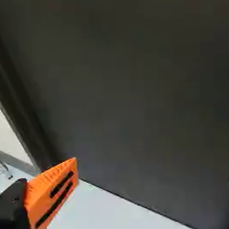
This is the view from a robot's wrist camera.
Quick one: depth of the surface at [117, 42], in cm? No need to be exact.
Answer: 49 centimetres
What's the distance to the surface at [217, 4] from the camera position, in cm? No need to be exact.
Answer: 33 centimetres
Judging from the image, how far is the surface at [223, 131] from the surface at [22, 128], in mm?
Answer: 727 millimetres
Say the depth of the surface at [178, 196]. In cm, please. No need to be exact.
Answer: 74 centimetres
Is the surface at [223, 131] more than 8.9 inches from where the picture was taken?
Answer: Yes
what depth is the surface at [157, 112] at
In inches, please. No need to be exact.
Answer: 22 inches
